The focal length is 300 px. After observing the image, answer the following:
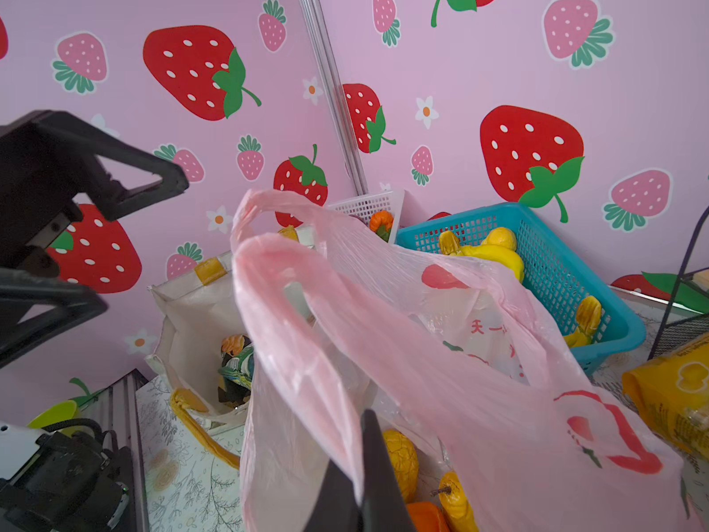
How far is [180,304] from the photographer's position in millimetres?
470

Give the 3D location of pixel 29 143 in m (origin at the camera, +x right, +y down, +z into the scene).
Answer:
(-0.184, -0.065, 0.171)

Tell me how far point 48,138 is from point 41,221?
46 millimetres

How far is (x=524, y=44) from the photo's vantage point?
441 mm

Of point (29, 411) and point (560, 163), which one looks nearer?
point (560, 163)

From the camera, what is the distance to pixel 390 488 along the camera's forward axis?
6.4cm

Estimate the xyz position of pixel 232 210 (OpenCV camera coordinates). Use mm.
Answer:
(-298, -129, 734)

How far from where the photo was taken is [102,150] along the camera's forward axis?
0.176 m

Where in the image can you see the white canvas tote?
[188,322]

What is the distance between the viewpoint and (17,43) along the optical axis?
472mm

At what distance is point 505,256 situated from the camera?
20.81 inches

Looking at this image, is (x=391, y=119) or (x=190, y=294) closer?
(x=190, y=294)

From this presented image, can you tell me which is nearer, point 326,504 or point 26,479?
point 326,504

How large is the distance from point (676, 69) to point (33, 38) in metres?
0.916

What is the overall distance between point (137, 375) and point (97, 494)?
316mm

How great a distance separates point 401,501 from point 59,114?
0.251 m

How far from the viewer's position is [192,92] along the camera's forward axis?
2.043 ft

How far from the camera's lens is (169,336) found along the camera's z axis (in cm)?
41.2
